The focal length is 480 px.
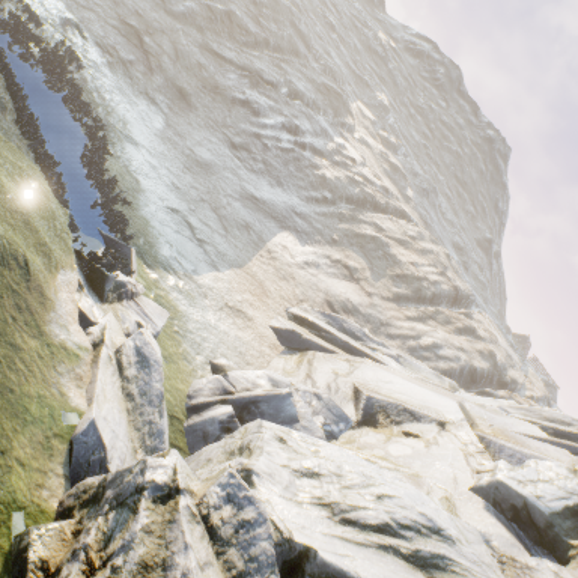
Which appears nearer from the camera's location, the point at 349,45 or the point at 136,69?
the point at 136,69

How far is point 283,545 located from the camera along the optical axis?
7723mm

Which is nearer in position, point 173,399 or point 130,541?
point 130,541

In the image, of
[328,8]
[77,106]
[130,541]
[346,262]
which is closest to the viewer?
[130,541]

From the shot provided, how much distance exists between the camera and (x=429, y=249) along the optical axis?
42.5m

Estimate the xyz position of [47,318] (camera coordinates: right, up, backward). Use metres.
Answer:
(-4.29, -0.45, -8.84)

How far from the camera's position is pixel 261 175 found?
30103mm

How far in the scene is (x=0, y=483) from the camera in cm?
635

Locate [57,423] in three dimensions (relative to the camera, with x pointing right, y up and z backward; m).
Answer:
(-3.52, -1.98, -7.81)

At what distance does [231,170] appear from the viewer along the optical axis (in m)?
27.4

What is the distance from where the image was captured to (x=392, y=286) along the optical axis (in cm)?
3387

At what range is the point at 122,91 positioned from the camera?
21.8 meters

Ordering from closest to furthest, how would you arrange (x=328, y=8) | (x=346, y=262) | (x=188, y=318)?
(x=188, y=318)
(x=346, y=262)
(x=328, y=8)

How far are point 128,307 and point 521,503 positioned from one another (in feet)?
36.4

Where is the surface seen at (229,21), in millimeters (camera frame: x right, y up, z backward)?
(-4767, 21536, -36113)

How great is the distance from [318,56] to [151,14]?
27.3 m

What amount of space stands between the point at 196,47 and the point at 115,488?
102ft

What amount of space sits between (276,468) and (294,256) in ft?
62.4

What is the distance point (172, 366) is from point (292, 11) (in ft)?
156

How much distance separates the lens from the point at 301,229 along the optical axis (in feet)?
99.0

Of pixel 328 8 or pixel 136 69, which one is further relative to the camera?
pixel 328 8

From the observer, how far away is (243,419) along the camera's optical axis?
521 inches

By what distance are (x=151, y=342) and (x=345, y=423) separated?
22.0 feet
